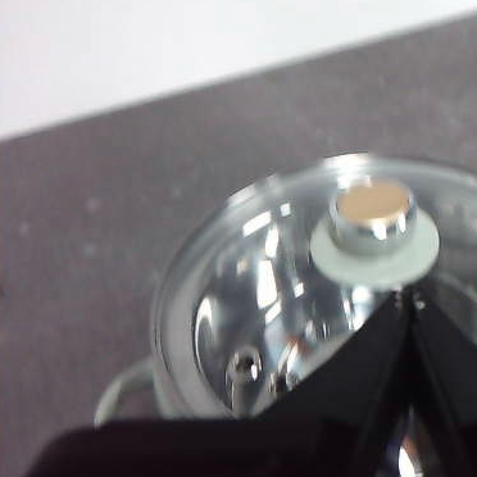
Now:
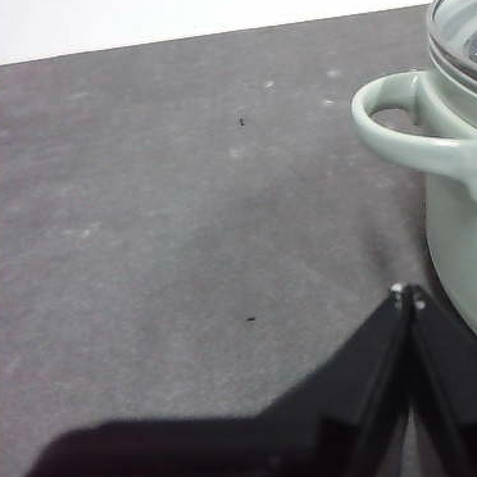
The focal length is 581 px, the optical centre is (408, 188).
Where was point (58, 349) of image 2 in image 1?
out of view
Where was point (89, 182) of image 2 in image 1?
out of view
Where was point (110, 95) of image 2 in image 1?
out of view
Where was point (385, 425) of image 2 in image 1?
on the gripper
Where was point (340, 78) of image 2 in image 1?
[102, 214]
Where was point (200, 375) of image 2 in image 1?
out of view
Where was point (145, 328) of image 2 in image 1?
out of view
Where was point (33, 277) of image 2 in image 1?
out of view
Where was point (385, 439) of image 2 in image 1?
on the gripper
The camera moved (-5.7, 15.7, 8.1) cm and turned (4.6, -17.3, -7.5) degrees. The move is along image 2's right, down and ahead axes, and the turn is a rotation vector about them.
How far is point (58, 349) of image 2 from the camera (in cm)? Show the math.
Same point in image 1: out of view, so can't triangulate
Depth by eye ≈ 29.9 cm
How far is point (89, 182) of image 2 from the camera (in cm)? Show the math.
Same point in image 1: out of view, so can't triangulate
Depth by eye ≈ 43.7 cm
